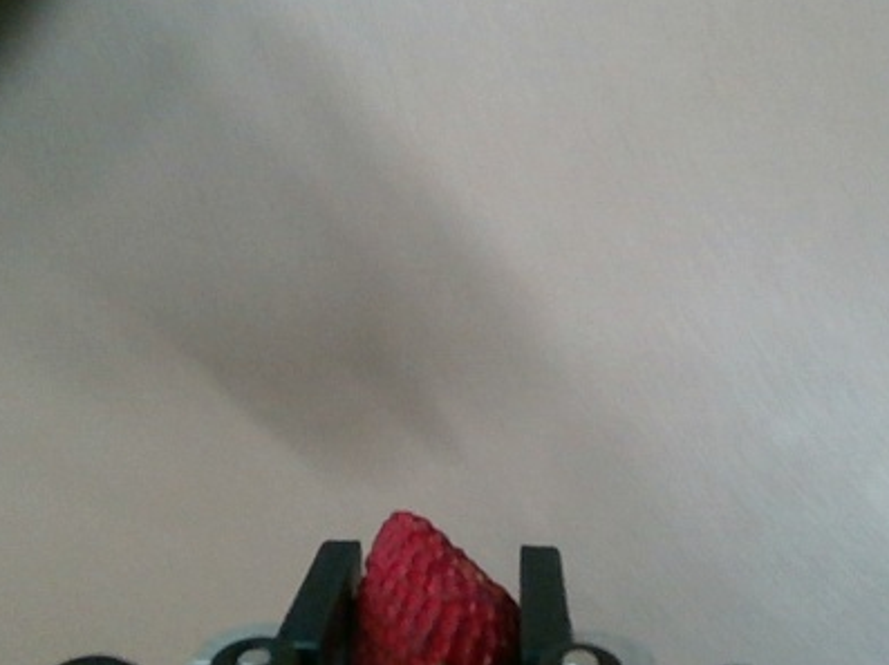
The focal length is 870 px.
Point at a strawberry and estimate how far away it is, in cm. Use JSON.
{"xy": [437, 628], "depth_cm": 12.9}
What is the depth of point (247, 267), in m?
0.208
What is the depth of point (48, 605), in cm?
22.3
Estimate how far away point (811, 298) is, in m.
0.207
